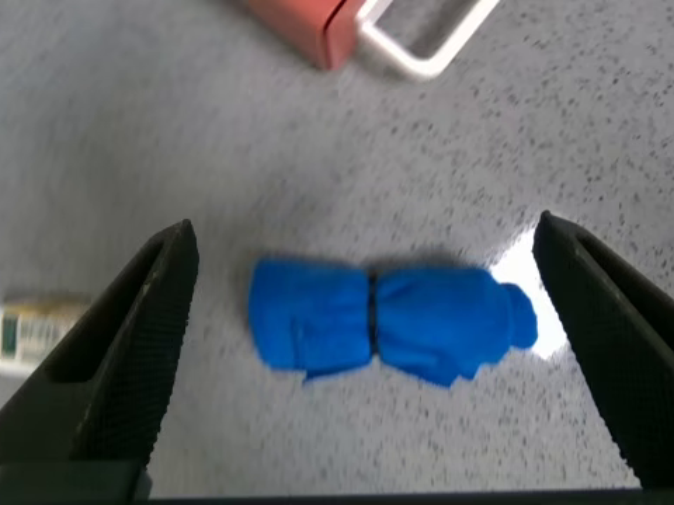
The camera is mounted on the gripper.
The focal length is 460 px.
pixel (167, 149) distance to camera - 307 millimetres
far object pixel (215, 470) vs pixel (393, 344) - pixel (215, 470)
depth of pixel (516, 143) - 296 millimetres
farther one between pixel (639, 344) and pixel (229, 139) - pixel (229, 139)
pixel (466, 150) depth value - 298 millimetres
